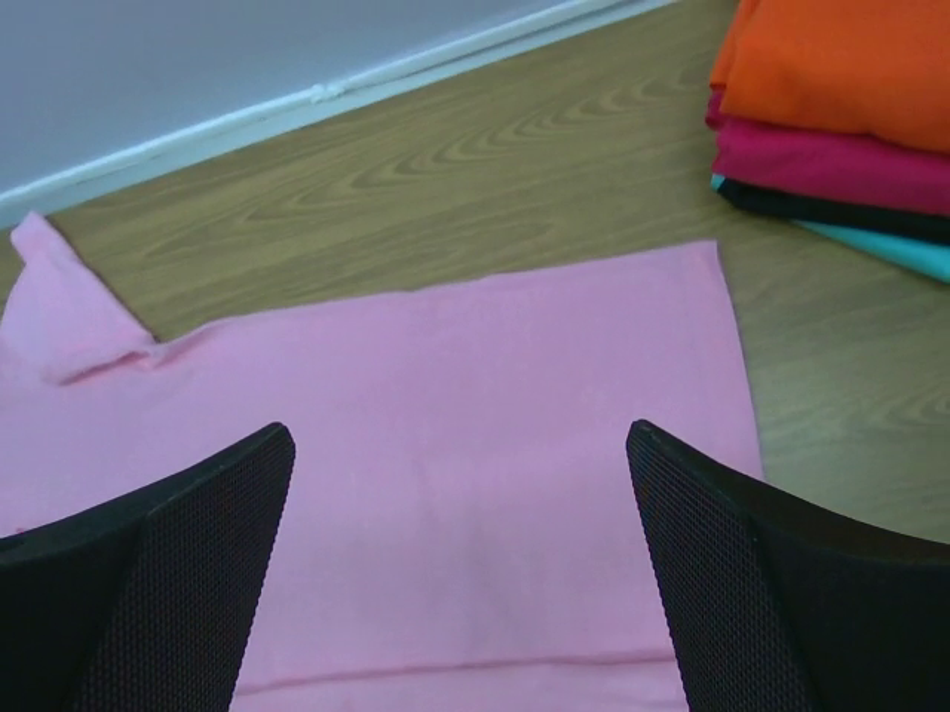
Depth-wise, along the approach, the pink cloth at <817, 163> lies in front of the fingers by 17.6 cm.
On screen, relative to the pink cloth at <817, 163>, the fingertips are lower.
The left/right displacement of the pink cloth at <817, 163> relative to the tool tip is 17.5 cm right.
